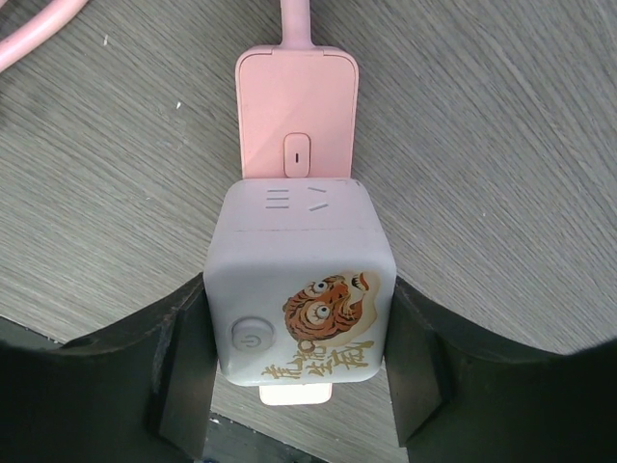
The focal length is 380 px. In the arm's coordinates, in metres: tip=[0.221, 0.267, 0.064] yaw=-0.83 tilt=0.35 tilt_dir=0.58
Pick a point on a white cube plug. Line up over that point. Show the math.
White cube plug: pixel (300, 290)
Spot straight below the gripper: (302, 276)
Error right in the picture: about -0.002 m
Error up in the picture: about 0.020 m (measured parallel to the ground, though from here the point appears below the landing spot)
Picture right, in the arm's axes = (cos(yaw), sin(yaw)) = (cos(-0.83), sin(-0.83)) = (0.675, -0.738)
Picture up, in the arm's axes = (-sin(yaw), cos(yaw)) = (0.738, 0.675)
Move = error right * picture right + error up * picture up = -0.002 * (0.675, -0.738) + 0.020 * (0.738, 0.675) = (0.013, 0.015) m
Goal = tip + move = (0.221, 0.267) + (0.013, 0.015) = (0.234, 0.282) m
Distance to move = sqrt(0.013^2 + 0.015^2) = 0.01985 m
Lined up already (within 0.02 m)? 0.01985 < 0.02, so yes
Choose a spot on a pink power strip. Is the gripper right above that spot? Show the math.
Pink power strip: pixel (297, 110)
Spot straight below the gripper: (302, 276)
Error right in the picture: about -0.001 m
Error up in the picture: about 0.060 m
Picture right, in the arm's axes = (cos(yaw), sin(yaw)) = (cos(-0.83), sin(-0.83)) = (0.675, -0.738)
Picture up, in the arm's axes = (-sin(yaw), cos(yaw)) = (0.738, 0.675)
Move = error right * picture right + error up * picture up = -0.001 * (0.675, -0.738) + 0.060 * (0.738, 0.675) = (0.044, 0.041) m
Goal = tip + move = (0.221, 0.267) + (0.044, 0.041) = (0.265, 0.308) m
Distance to move = sqrt(0.044^2 + 0.041^2) = 0.060 m
Lined up (within 0.02 m)? 0.060 >= 0.02, so no
